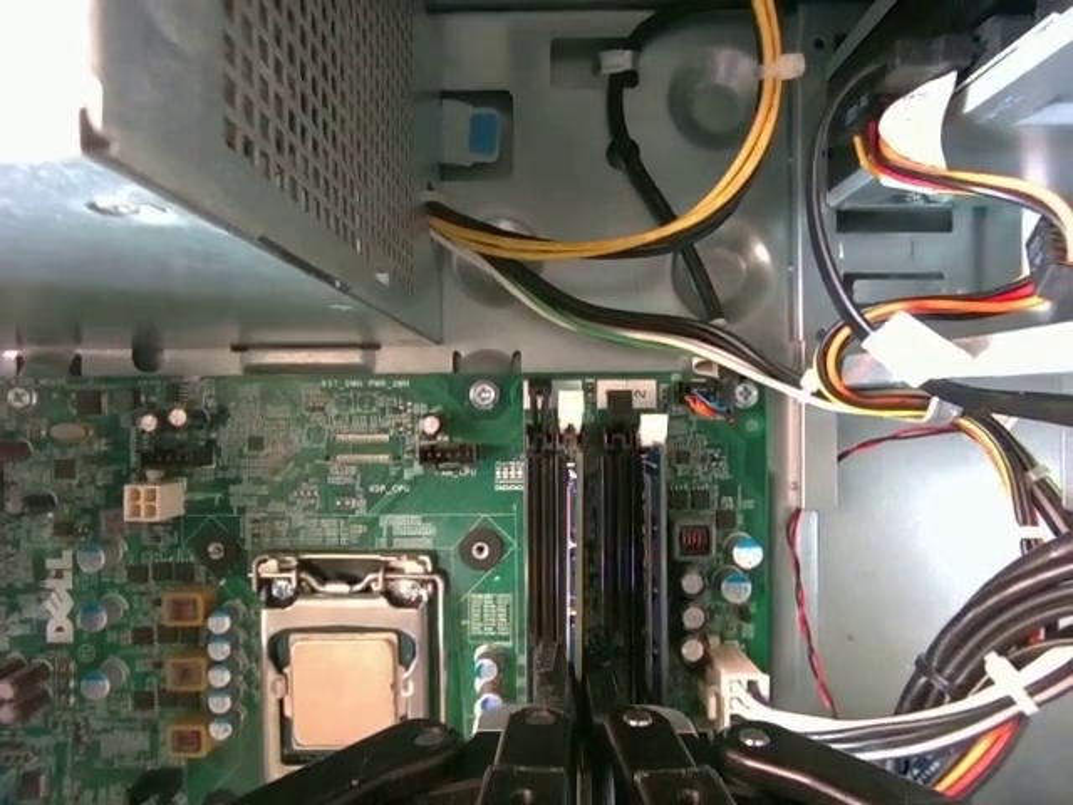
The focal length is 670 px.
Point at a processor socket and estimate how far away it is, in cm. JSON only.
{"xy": [344, 673], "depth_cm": 18.1}
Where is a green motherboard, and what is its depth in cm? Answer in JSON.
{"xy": [337, 436], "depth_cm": 18.7}
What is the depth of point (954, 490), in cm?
19.7
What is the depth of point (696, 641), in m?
0.174
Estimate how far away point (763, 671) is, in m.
0.178
